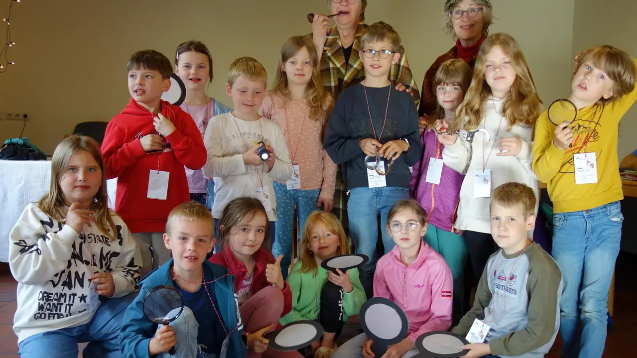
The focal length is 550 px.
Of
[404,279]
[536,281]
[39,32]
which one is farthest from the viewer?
[39,32]

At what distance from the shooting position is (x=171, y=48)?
22.2 ft

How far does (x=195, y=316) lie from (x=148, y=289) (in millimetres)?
230

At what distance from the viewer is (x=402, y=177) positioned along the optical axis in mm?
2991

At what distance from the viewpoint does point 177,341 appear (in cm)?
206

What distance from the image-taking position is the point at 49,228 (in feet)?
7.50

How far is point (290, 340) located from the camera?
7.75 feet

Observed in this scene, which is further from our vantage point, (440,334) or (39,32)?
(39,32)

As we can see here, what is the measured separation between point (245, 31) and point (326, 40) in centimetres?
361

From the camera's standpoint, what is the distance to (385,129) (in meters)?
3.04

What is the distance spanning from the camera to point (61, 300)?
2.30 meters

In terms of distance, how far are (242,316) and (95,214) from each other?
2.64 feet

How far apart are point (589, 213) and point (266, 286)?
1510 mm

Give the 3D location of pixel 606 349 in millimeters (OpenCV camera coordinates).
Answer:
(1585, 938, 3010)

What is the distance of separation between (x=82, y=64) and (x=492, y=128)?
549 centimetres

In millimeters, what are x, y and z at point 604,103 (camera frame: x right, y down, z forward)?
(1251, -331, 2405)

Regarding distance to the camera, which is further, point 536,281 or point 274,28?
point 274,28

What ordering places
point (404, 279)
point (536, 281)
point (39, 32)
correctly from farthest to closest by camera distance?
point (39, 32) > point (404, 279) > point (536, 281)

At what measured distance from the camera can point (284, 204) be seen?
3241 mm

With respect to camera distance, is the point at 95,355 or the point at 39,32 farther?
the point at 39,32

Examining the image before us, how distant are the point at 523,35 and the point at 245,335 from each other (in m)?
6.06

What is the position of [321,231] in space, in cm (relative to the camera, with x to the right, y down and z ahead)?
(2, 27, 286)

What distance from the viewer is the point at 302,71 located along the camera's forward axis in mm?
3153
